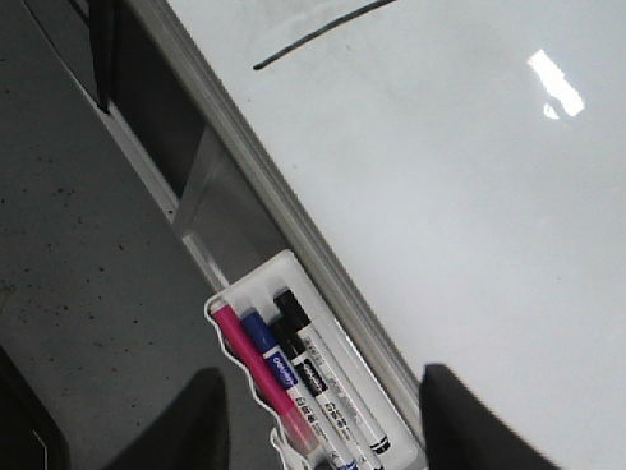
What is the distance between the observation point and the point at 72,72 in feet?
2.358

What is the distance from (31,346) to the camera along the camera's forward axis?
1044mm

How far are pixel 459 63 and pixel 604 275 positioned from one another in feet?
0.373

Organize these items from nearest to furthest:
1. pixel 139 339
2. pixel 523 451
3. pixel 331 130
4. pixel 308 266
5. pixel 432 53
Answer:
pixel 523 451
pixel 432 53
pixel 331 130
pixel 308 266
pixel 139 339

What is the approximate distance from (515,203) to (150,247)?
3.091ft

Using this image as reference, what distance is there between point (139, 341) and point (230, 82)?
847mm

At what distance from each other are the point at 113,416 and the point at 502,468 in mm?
1076

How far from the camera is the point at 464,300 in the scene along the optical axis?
12.02 inches

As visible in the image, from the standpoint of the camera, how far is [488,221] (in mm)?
290

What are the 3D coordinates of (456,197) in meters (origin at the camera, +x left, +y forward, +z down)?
(-0.068, 0.295, -0.018)

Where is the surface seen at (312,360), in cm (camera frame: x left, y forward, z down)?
(0.0, 47.4, 9.6)

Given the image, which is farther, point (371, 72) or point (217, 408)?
point (371, 72)

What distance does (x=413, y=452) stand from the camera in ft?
1.568

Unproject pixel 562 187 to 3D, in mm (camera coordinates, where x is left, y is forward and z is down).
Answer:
(-109, 272, -21)

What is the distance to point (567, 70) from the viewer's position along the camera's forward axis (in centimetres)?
26.0

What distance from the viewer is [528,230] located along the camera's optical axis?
283mm

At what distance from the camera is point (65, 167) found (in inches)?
44.71

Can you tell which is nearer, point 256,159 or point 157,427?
point 157,427

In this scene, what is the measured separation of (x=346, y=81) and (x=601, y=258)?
14.3 centimetres

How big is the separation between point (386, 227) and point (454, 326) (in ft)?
0.196

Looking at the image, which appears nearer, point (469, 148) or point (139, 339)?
point (469, 148)

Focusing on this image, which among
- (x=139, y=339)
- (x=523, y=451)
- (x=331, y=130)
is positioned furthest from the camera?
(x=139, y=339)

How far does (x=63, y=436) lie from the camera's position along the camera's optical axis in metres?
0.999
